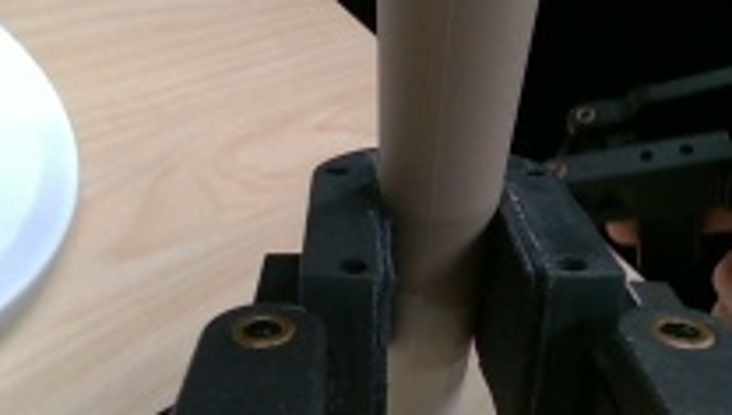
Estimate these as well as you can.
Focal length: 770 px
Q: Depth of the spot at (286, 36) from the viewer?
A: 460 mm
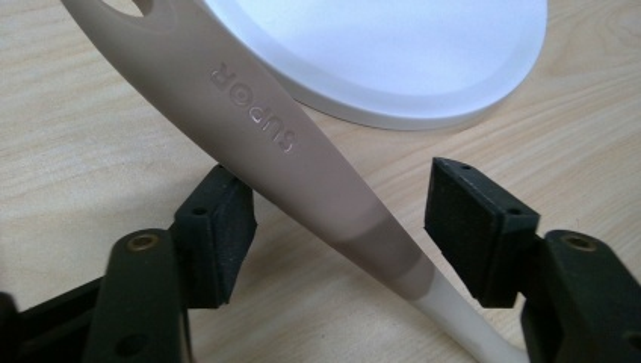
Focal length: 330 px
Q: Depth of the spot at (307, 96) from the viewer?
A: 141 mm
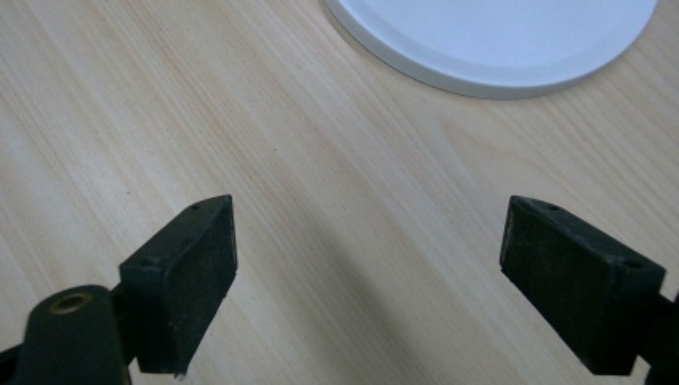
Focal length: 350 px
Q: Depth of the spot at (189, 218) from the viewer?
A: 81 mm
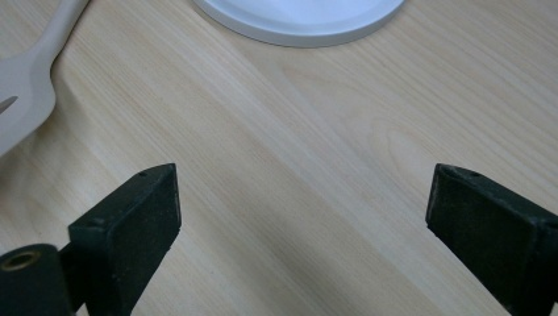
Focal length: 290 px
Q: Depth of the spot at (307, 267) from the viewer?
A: 166 mm
